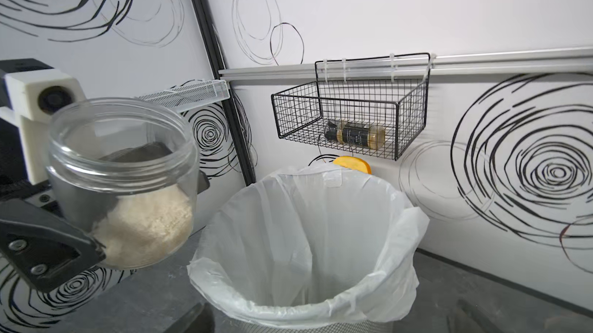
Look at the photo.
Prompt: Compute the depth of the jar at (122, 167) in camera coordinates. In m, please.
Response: 0.143 m from the camera.

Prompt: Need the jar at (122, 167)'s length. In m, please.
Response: Approximately 0.117 m.

